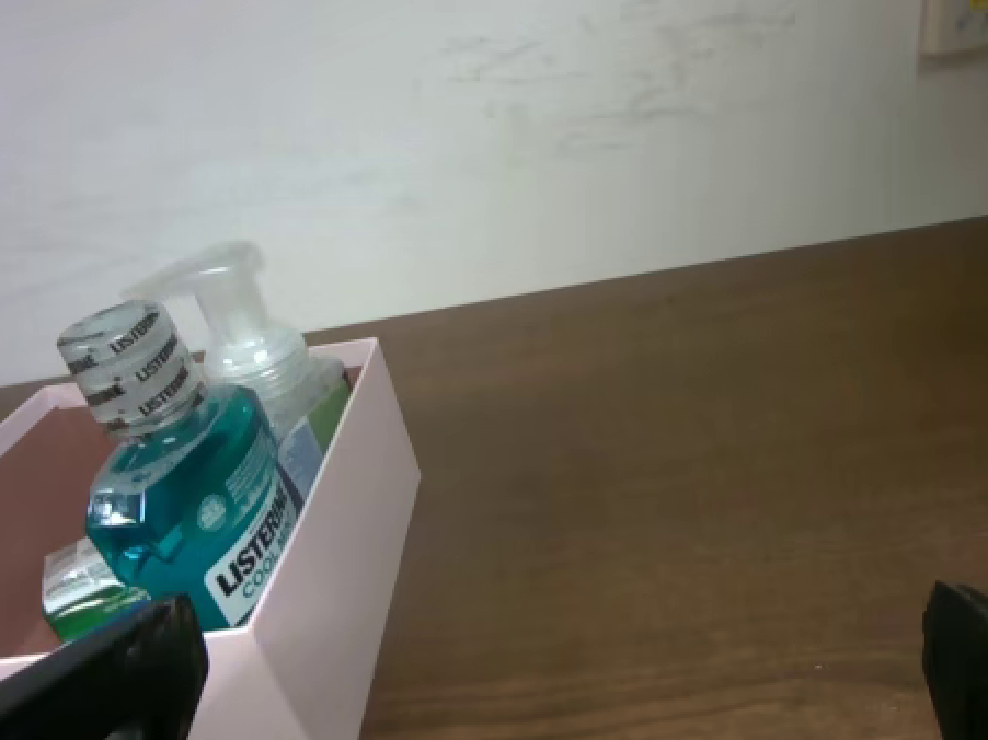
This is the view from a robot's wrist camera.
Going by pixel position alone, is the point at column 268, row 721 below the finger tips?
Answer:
yes
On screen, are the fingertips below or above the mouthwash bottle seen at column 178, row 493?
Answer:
below
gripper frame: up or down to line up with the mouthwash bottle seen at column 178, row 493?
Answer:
down
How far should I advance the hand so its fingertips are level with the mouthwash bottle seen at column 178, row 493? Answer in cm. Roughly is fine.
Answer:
11 centimeters
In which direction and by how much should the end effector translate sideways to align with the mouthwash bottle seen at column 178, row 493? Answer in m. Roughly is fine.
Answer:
left by 0.11 meters
